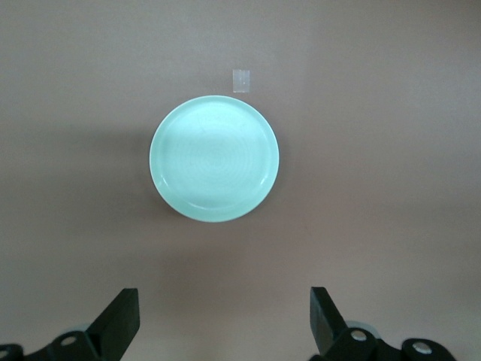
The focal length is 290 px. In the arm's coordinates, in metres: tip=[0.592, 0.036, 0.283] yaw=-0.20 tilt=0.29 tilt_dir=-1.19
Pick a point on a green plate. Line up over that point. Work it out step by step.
Green plate: at (214, 150)
Going straight down, the gripper lands at: (203, 164)
Offset right in the image ≈ 0.018 m
Offset up in the image ≈ 0.021 m
Image right, in the arm's axes = (cos(yaw), sin(yaw)) = (cos(-0.20), sin(-0.20)) = (0.980, -0.199)
Image up, in the arm's axes = (-sin(yaw), cos(yaw)) = (0.199, 0.980)
Move = offset right × image right + offset up × image up = 0.018 × (0.980, -0.199) + 0.021 × (0.199, 0.980) = (0.022, 0.017) m
New position = tip + move = (0.592, 0.036) + (0.022, 0.017) = (0.614, 0.053) m
Distance to move = √(0.022² + 0.017²) = 0.028 m
Lined up to begin with (within 0.02 m)? 0.028 ≥ 0.02, so no
